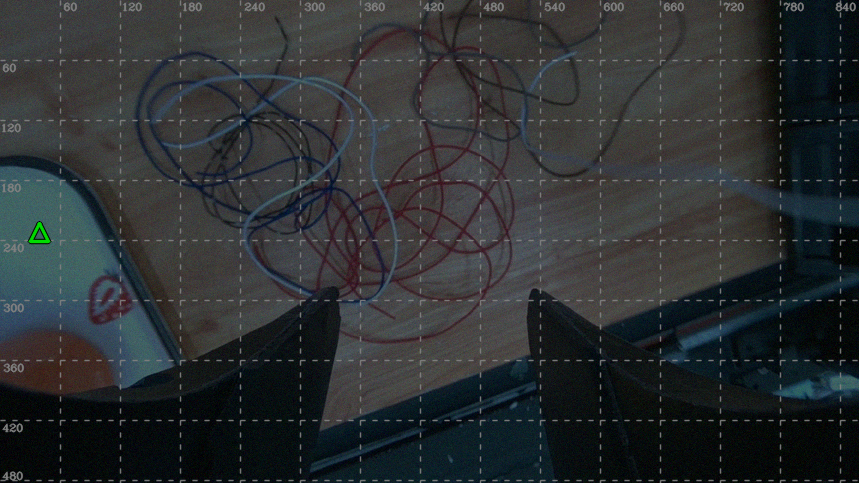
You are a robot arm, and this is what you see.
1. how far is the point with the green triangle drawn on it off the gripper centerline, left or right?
26.9 centimeters left, approximately.
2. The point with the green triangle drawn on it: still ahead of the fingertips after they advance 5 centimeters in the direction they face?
Yep
